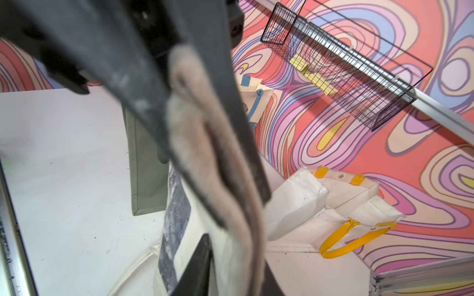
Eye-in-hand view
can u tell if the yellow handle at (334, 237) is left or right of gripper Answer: right
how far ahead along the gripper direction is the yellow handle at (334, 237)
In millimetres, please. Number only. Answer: 214
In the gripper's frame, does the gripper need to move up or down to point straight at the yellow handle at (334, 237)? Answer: down
